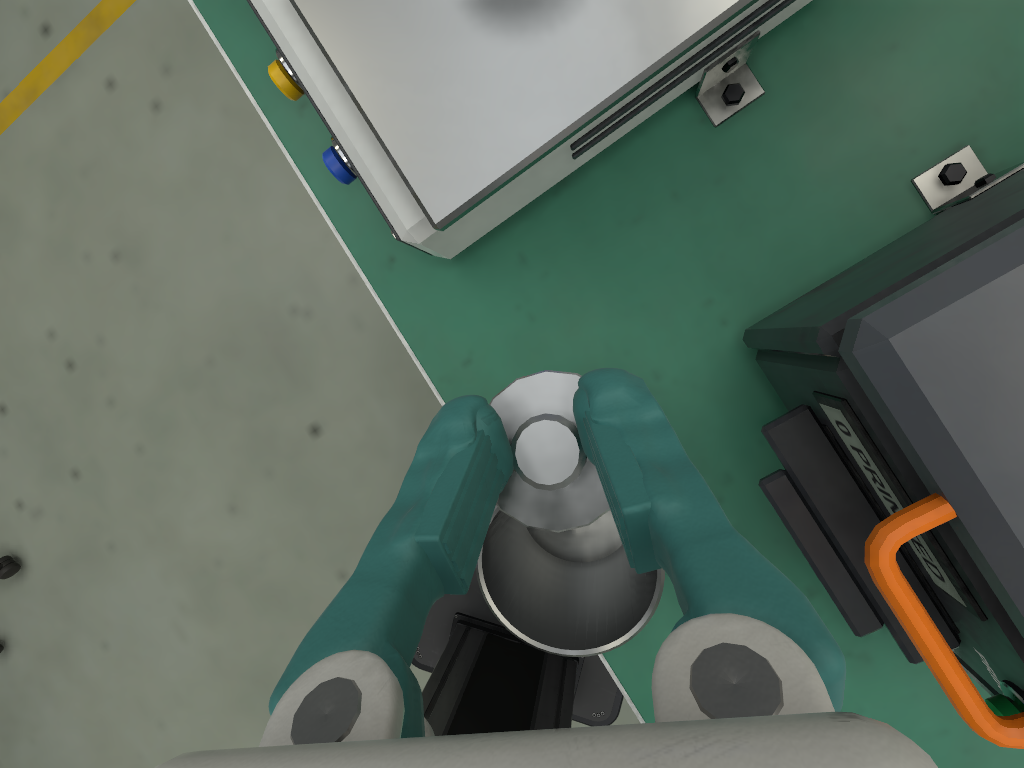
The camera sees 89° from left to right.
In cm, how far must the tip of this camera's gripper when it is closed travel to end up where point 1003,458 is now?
12.5

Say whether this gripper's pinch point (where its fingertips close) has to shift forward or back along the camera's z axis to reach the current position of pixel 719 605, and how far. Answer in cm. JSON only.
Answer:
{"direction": "back", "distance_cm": 5.6}

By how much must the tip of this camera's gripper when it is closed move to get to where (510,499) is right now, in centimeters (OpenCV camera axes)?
(-0.8, 2.0, 0.7)

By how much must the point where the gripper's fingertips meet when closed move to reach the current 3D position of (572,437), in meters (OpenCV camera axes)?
(0.007, 0.003, -0.004)

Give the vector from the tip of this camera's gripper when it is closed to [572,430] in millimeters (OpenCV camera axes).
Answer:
(7, 2, -3)

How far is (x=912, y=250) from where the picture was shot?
0.197 m

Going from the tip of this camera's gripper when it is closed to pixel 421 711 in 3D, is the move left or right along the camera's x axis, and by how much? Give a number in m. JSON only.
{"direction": "left", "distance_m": 0.020}

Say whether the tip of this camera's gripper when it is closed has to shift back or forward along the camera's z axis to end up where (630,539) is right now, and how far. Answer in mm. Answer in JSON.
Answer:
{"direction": "back", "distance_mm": 37}

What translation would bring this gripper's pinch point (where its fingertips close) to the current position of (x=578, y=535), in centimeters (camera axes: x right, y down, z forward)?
(3.1, 7.7, 17.4)

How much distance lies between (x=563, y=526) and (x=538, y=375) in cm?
3.7

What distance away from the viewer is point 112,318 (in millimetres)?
1305

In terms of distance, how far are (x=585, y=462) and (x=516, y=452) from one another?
0.053ft

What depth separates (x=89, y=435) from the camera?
1.350 m

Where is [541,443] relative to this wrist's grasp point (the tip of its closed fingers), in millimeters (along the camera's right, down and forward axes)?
(0, 5, -2)

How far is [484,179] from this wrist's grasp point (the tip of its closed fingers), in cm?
11.6

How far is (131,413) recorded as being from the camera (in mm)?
1321

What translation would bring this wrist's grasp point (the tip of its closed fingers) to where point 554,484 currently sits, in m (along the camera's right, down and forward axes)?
(0.003, 0.014, -0.003)

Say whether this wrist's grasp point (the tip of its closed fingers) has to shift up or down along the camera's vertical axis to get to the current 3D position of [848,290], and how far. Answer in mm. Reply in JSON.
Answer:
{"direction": "up", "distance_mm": 45}

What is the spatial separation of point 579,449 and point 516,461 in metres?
0.015

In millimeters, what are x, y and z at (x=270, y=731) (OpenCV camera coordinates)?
(-31, 45, 67)
